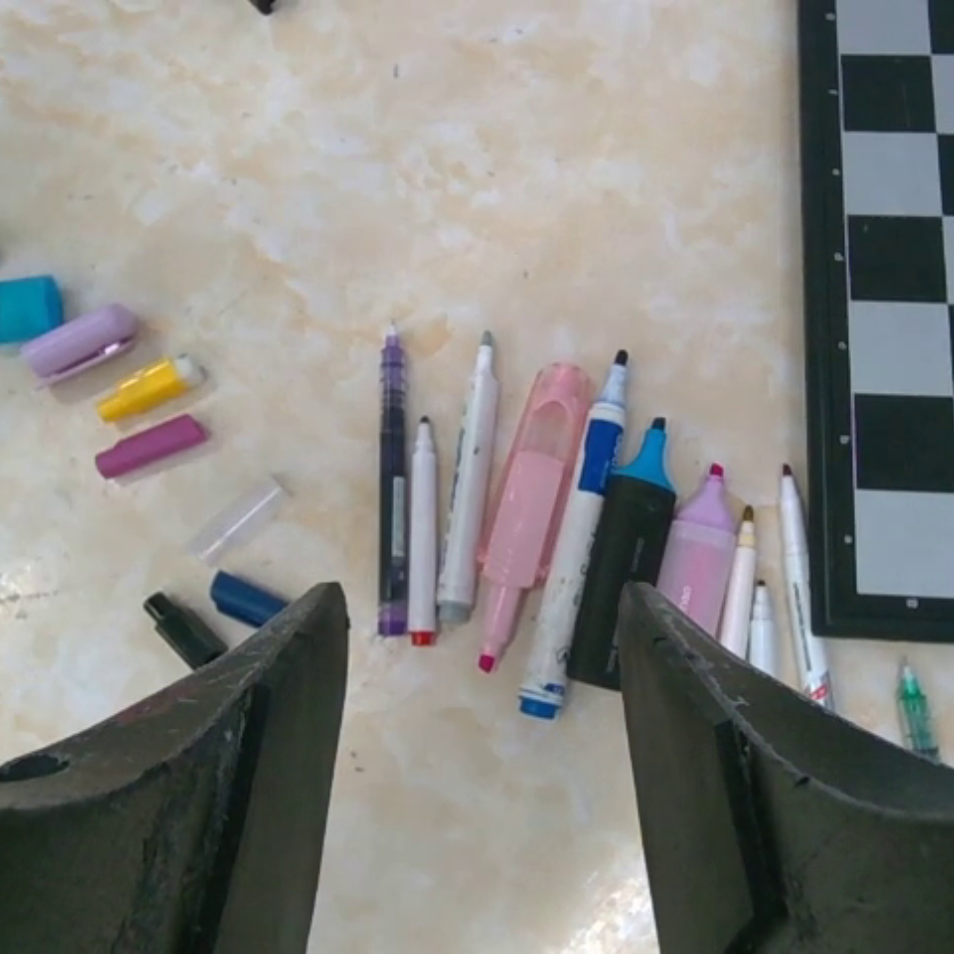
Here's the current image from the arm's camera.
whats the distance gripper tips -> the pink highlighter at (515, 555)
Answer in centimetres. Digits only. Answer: 16.0
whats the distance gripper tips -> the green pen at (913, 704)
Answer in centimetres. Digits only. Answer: 21.4
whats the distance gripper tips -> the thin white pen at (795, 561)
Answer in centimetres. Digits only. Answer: 19.2
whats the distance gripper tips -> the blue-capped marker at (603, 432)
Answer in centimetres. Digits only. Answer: 17.6
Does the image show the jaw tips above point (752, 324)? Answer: no
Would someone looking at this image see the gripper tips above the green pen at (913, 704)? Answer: yes
